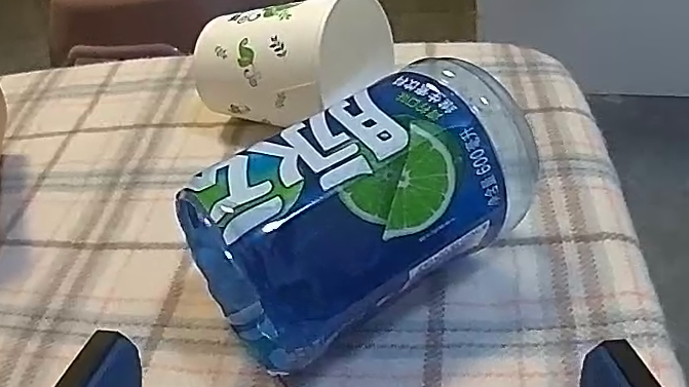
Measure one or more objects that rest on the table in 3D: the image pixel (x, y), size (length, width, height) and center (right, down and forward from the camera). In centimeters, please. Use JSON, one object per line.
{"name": "blue plastic bottle", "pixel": [302, 235], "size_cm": [10.7, 4.7, 6.6], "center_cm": [1.0, 1.3, 20.1]}

